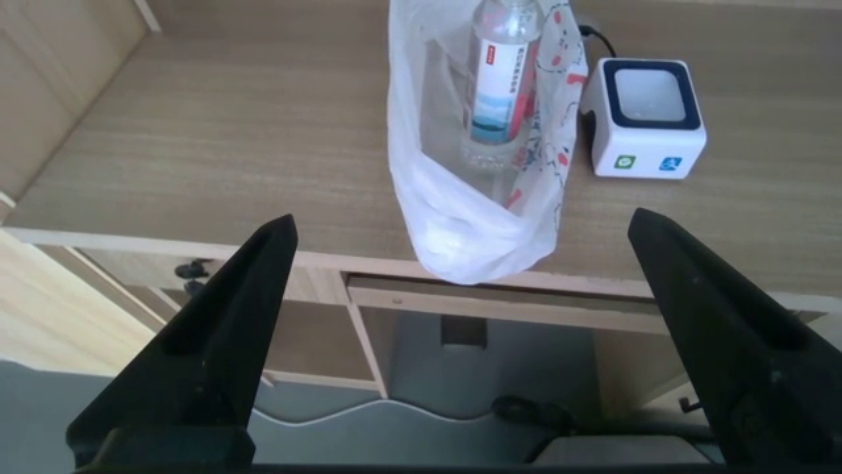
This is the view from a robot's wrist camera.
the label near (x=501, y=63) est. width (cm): 5.5
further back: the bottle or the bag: bottle
